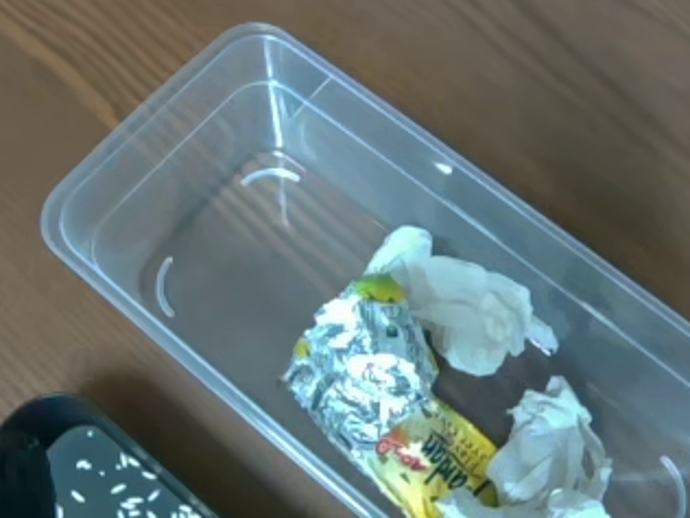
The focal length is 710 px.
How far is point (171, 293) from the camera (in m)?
0.36
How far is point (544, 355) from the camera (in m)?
0.36
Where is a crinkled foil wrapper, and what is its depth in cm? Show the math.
Position in the image: (361, 374)
Endpoints: (319, 309), (408, 417)
Size in the image = sqrt((408 - 319)**2 + (417 - 309)**2) = 140 px
Physical size ~ 6.3 cm
Distance = focal length * physical size / size in the image = 710 * 6.3 / 140 = 31.9 cm
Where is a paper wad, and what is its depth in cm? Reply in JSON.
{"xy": [551, 468], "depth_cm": 31.7}
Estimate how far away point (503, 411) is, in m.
0.35
